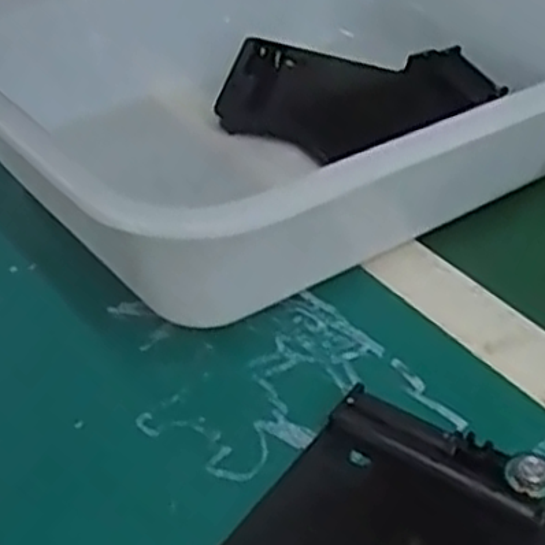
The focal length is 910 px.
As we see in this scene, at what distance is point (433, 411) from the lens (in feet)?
1.332

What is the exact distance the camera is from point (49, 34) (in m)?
0.555

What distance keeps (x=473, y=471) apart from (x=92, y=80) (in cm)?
34.8

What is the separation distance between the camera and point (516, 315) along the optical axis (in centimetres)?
46.1

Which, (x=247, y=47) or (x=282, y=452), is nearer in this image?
(x=282, y=452)

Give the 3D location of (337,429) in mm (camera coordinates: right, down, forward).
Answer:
(28, 68, 396)

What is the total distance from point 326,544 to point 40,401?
6.12 inches

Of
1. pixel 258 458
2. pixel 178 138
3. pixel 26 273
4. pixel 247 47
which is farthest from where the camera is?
pixel 247 47

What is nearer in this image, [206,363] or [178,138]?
[206,363]

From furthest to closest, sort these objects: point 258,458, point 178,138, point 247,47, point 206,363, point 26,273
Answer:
point 247,47, point 178,138, point 26,273, point 206,363, point 258,458

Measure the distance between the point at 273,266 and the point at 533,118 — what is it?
154 mm

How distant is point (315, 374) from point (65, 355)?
0.401ft

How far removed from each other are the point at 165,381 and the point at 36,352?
6.7 centimetres

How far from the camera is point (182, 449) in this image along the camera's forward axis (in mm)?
398

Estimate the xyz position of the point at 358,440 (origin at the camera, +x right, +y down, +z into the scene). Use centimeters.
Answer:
(3.7, 7.3, 39.3)

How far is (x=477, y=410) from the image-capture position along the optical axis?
1.348 feet

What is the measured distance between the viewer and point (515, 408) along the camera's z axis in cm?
41.2

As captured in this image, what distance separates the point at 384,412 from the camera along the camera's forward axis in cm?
39.7

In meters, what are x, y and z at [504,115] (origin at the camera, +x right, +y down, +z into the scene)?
(0.112, -0.075, 0.441)

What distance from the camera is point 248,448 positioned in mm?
400

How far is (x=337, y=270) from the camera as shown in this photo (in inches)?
18.65

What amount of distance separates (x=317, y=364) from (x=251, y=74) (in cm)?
26.3

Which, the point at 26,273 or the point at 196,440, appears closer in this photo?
the point at 196,440
